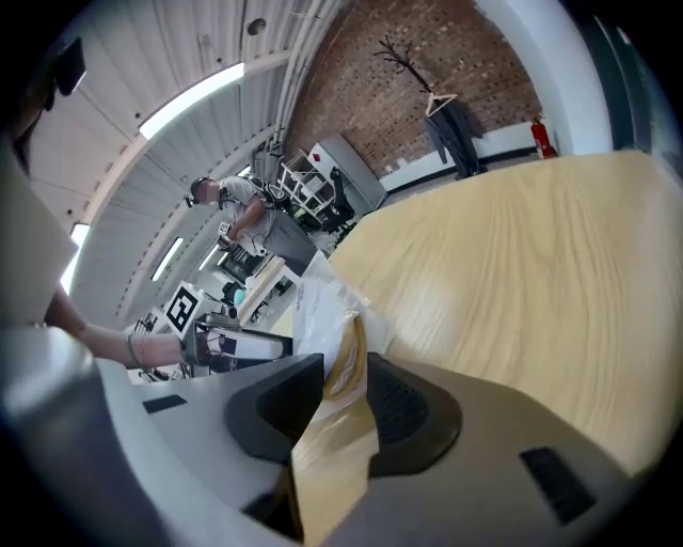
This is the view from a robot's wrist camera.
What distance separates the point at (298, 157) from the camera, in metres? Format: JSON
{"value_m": 3.241}

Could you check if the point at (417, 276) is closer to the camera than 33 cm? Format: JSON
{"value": true}

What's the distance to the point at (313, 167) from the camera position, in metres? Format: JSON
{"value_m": 3.291}

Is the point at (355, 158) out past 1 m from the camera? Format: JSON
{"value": true}

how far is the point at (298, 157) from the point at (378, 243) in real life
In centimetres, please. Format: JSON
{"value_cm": 416.8}

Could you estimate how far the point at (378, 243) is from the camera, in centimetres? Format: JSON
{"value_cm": 28.6}

